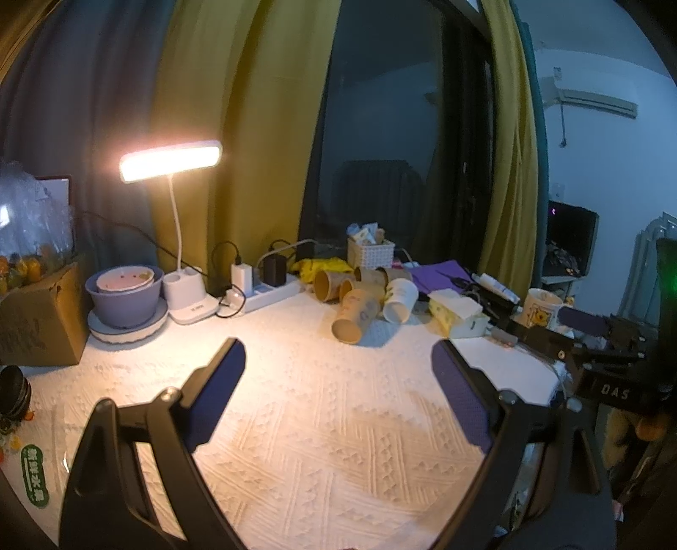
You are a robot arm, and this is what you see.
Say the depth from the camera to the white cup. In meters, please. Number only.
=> 0.483
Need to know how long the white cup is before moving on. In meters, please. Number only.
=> 0.098
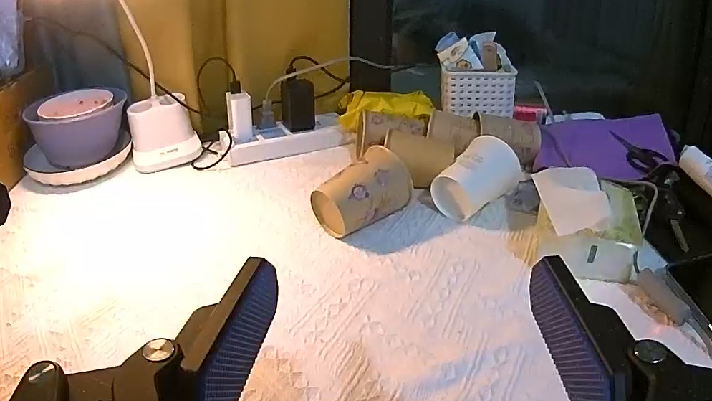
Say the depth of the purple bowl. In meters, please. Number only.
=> 0.440
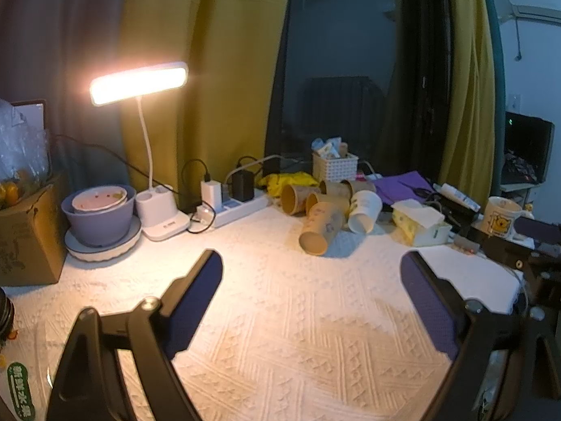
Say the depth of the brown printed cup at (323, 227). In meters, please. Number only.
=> 0.414
